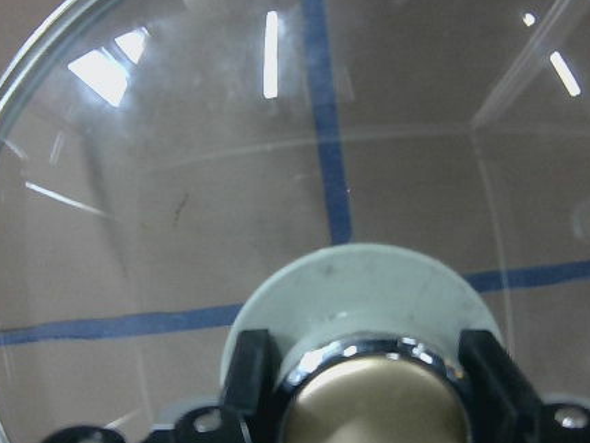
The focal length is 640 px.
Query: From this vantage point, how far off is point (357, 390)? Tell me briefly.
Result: Roughly 124mm from the viewpoint.
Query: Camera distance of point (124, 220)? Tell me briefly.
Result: About 257mm.
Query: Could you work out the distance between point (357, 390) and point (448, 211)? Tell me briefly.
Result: My estimate is 141mm.
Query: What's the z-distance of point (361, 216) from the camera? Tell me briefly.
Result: 254mm.
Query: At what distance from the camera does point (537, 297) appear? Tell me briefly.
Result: 258mm.
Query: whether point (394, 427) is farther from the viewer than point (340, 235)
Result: No
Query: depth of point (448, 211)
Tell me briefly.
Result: Its depth is about 252mm.
